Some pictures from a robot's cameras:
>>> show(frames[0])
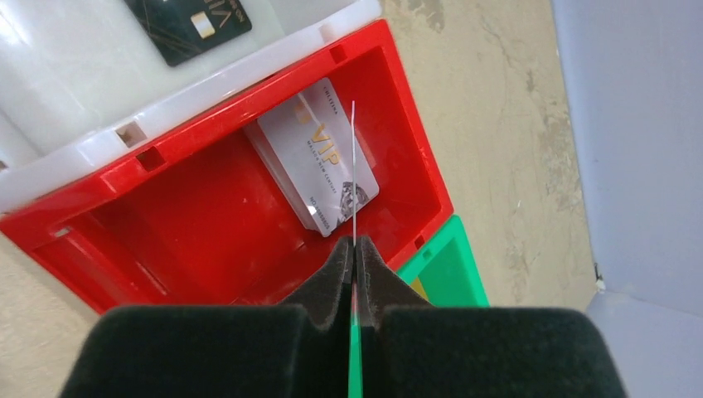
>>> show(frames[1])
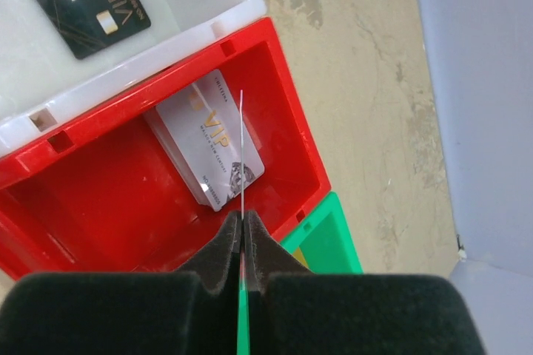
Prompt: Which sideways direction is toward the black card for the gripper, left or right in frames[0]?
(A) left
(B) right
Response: A

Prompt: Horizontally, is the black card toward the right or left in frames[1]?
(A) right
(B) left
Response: B

